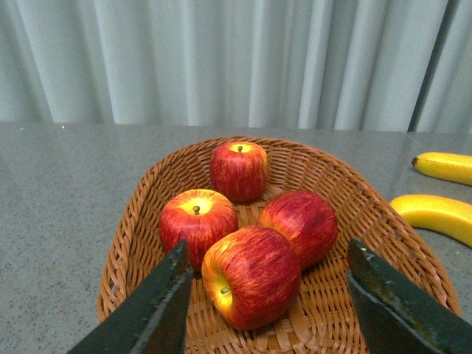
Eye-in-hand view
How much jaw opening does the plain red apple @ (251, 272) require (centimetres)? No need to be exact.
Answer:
7 centimetres
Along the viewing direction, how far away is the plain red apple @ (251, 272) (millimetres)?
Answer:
192 millimetres
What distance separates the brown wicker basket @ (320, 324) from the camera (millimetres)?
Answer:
226 millimetres
